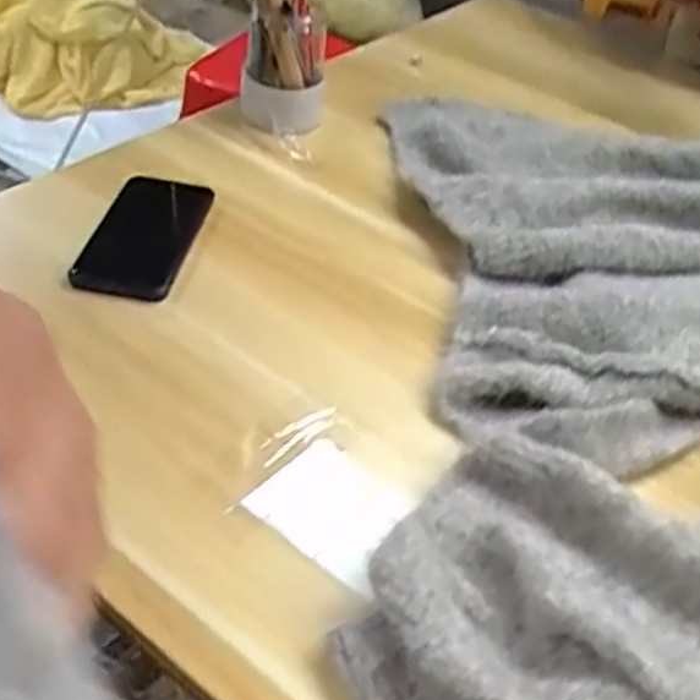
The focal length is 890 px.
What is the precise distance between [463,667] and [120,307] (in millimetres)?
358

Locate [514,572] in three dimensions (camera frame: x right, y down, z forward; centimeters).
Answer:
(9.0, 12.1, 48.6)

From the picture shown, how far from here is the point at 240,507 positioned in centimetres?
53.6

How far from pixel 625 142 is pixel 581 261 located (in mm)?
149

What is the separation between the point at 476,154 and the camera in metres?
0.834

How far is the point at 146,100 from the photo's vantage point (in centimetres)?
230.3

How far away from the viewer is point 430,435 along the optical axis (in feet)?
2.057

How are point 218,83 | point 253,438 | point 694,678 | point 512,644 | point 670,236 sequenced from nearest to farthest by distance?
point 694,678, point 512,644, point 253,438, point 670,236, point 218,83

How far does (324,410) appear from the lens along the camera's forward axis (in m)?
0.603

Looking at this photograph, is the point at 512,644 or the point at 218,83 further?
the point at 218,83

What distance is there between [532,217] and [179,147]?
31.0 cm

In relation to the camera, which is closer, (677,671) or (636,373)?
(677,671)

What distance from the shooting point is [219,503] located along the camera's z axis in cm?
53.6

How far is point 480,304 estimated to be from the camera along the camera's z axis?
66.3cm

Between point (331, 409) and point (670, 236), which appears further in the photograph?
point (670, 236)

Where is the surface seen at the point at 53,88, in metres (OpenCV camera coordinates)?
(-0.710, -0.625, 2.135)

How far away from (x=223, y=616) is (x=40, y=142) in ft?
5.812

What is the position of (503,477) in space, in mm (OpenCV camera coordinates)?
(94, 79, 549)

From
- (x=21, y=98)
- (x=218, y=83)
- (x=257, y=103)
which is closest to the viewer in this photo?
(x=257, y=103)

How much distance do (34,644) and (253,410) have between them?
0.506 metres

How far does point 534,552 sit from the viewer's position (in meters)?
0.485

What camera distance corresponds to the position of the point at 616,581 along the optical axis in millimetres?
491

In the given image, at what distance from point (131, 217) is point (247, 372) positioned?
205mm
